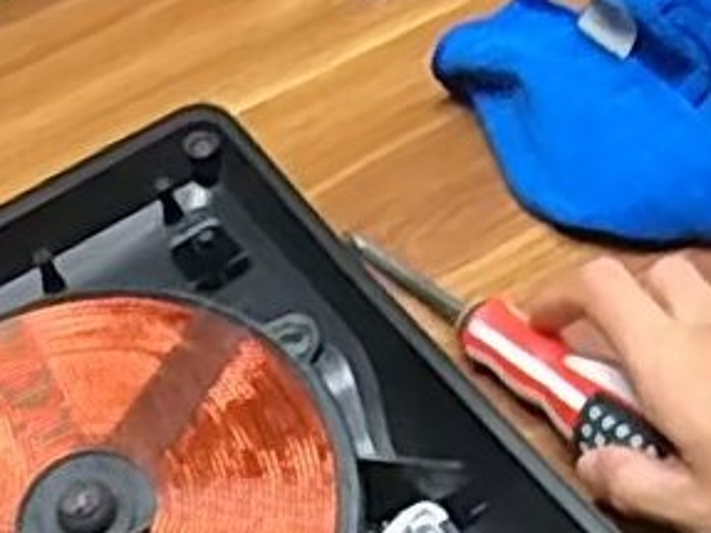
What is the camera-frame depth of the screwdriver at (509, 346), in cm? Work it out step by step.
Opposite edges: (355, 235), (603, 448)
Actual span across the line of sight ≈ 11.6 cm
Apparent span = √((603 − 355)² + (448 − 235)²) = 327 px
Focal length ≈ 1450 px
Distance = focal length × actual span ÷ apparent span = 1450 × 11.6 ÷ 327 = 51.4 cm
